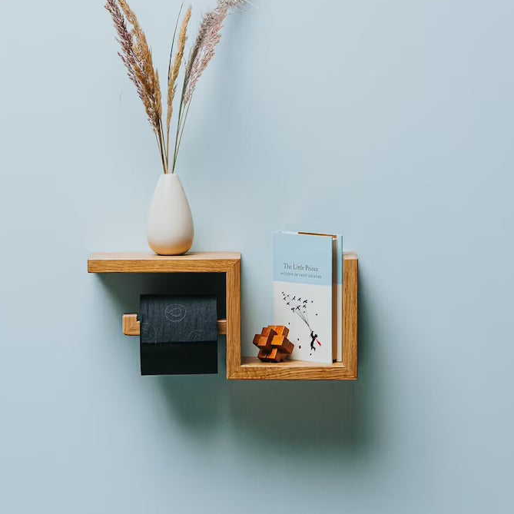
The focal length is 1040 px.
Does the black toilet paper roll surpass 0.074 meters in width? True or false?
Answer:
true
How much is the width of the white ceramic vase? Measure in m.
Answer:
0.06 meters
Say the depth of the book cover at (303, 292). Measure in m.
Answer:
1.34 meters
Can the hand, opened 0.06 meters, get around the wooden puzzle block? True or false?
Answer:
true
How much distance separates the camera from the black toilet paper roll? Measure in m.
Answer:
1.31 meters
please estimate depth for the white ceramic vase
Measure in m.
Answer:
1.33 meters
